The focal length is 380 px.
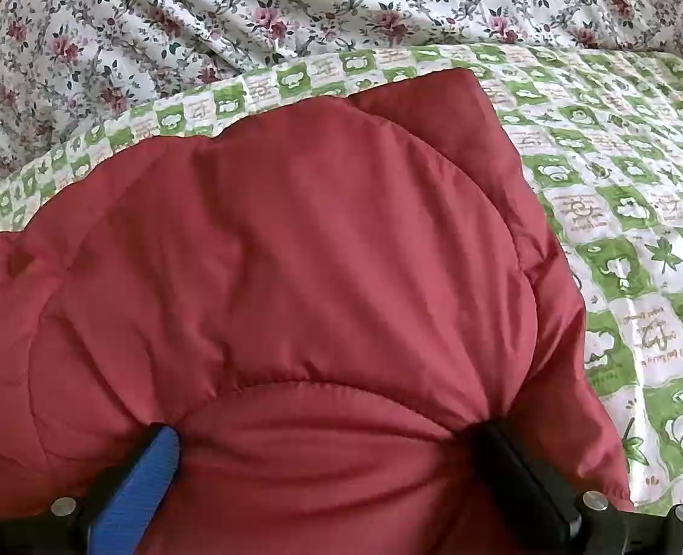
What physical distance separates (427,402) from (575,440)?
0.048m

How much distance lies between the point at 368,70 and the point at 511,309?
36.8 cm

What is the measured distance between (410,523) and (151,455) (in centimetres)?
7.3

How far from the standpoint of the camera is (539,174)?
0.775ft

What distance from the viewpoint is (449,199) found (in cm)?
11.6

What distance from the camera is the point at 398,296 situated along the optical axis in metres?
0.106

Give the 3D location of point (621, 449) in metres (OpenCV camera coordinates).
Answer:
(0.088, 0.050, 0.083)

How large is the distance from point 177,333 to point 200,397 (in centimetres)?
2.2

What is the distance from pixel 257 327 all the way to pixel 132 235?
0.069 meters

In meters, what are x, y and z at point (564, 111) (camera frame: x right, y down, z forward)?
(0.217, -0.168, 0.295)

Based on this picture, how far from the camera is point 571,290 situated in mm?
115

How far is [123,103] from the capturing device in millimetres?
414

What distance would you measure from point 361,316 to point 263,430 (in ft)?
0.138

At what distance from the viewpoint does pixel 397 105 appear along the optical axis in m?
0.133

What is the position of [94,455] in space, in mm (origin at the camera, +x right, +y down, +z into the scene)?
(-84, 58, 96)

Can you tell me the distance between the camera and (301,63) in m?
0.403

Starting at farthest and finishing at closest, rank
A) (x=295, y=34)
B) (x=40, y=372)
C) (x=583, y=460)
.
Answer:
(x=295, y=34) > (x=40, y=372) > (x=583, y=460)

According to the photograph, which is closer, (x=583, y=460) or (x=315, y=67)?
(x=583, y=460)

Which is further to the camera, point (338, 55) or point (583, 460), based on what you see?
point (338, 55)

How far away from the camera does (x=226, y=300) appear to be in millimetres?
111

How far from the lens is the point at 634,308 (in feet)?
0.493

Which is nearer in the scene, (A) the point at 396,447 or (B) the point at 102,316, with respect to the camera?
(A) the point at 396,447

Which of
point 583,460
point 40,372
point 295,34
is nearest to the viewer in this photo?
point 583,460
